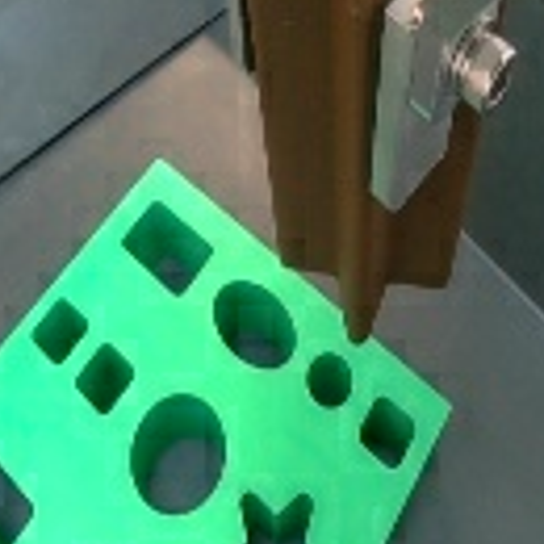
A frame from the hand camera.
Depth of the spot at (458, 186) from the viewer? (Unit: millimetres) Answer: 164 mm.
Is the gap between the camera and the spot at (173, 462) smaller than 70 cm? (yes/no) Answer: Yes.
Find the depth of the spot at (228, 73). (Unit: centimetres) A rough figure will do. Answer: 55 cm.
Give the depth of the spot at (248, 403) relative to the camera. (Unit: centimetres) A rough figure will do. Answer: 38 cm.
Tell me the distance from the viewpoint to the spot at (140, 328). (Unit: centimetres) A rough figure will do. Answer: 40 cm.
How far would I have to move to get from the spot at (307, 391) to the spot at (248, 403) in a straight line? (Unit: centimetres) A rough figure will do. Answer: 3 cm.
